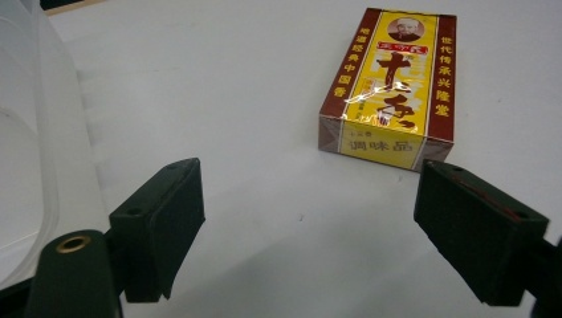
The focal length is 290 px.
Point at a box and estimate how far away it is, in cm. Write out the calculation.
Position in the image: (387, 111)
Edge pixels: (333, 84), (454, 94)
Span in the image = sqrt((454 - 333)^2 + (94 - 84)^2) = 121 px
Real span: about 5.8 cm
Distance = focal length * real span / span in the image = 290 * 5.8 / 121 = 13.9 cm
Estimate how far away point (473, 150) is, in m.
0.144
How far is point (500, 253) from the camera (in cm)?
6.4
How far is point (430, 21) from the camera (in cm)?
18.2
